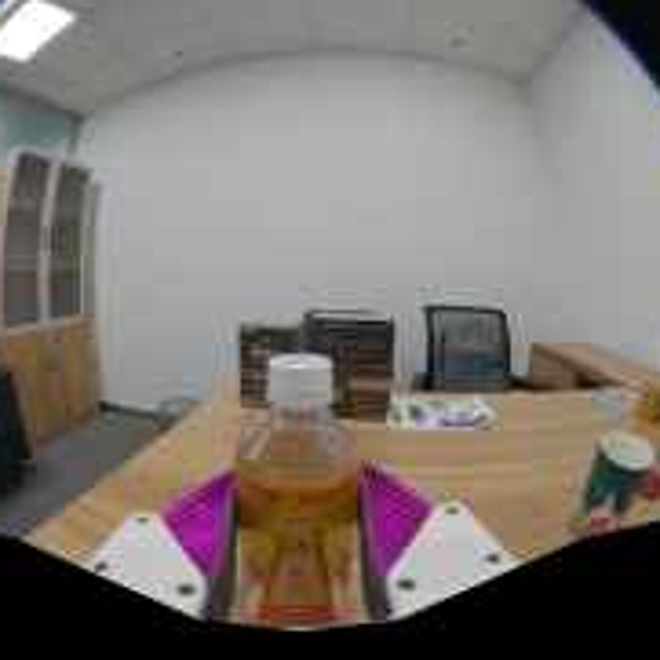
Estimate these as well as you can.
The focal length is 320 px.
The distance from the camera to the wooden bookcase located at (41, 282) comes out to 1.23 meters.
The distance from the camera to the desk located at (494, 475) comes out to 0.34 meters.
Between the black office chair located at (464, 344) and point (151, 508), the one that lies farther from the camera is the black office chair located at (464, 344).
